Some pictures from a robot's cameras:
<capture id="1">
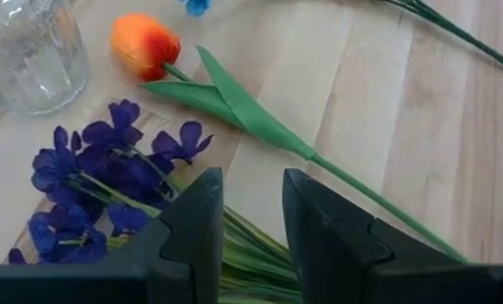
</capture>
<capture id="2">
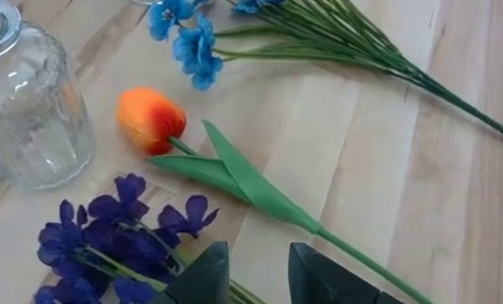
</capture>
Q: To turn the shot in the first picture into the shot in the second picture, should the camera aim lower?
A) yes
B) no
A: B
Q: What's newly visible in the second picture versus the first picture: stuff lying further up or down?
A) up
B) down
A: A
